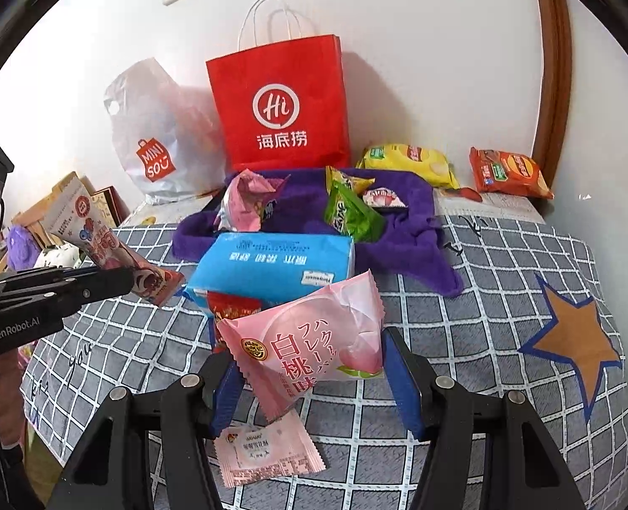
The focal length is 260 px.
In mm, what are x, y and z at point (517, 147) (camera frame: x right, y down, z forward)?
(468, -255, 423)

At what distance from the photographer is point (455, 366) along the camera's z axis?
19.2 centimetres

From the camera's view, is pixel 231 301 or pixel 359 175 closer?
pixel 231 301

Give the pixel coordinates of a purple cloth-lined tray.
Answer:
(401,239)

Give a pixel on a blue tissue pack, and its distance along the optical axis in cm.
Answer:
[270, 265], 23.2 cm

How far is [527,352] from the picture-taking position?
0.177 meters

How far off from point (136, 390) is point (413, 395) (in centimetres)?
26.8

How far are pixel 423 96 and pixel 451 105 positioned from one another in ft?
0.208

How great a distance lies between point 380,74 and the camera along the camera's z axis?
40.5 centimetres

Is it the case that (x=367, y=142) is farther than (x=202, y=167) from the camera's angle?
Yes

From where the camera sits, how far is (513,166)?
39.1cm

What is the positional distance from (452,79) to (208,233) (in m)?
0.542

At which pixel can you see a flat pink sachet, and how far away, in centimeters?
(266,453), 14.5 centimeters

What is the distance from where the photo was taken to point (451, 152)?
0.477m

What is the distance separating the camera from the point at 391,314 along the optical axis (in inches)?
9.64

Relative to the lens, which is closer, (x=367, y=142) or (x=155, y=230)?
(x=155, y=230)

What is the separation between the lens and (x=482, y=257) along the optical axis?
0.913 feet

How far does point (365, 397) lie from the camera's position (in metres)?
0.187

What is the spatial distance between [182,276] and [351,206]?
201mm

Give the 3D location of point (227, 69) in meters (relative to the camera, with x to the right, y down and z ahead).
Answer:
(-0.148, -0.318, 0.342)

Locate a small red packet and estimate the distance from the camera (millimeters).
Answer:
(232, 307), 214 millimeters

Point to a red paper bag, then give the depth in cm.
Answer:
(278, 105), 38.4 cm

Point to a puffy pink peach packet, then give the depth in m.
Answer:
(312, 340), 0.094 m
